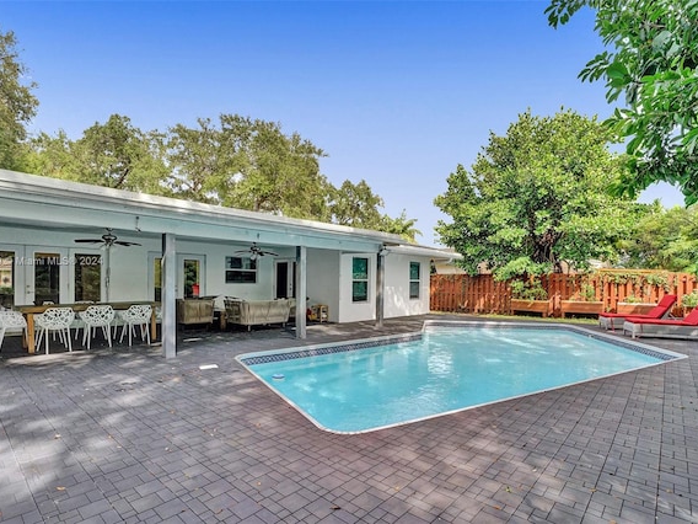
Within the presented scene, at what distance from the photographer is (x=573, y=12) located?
3.01 meters

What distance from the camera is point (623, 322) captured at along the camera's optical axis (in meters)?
11.8

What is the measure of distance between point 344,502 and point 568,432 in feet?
9.30

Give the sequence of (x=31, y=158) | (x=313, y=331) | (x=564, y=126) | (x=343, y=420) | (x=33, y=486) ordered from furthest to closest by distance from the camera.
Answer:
1. (x=31, y=158)
2. (x=564, y=126)
3. (x=313, y=331)
4. (x=343, y=420)
5. (x=33, y=486)

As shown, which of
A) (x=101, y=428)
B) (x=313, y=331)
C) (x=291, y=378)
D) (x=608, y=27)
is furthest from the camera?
(x=313, y=331)

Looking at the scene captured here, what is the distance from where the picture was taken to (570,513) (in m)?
2.80

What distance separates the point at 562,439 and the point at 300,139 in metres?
22.9

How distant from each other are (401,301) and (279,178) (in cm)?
1071

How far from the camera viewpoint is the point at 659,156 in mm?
2313

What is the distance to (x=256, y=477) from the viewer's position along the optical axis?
3202 mm

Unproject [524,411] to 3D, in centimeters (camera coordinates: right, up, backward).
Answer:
(222, -190, -498)

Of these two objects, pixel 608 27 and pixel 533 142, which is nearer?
pixel 608 27

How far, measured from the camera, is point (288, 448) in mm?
3785

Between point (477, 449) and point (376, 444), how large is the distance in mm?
978

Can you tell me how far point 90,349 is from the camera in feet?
26.4

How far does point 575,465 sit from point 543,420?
119 centimetres

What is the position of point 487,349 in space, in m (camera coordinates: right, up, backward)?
(3.76, -2.39, -10.66)

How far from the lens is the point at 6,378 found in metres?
5.81

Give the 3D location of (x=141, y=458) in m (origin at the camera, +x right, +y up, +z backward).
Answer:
(-1.90, -1.80, -3.50)

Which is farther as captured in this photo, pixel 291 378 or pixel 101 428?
pixel 291 378

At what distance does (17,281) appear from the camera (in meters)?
9.70

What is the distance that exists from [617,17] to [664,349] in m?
9.30

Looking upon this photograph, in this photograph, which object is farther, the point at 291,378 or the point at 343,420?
the point at 291,378
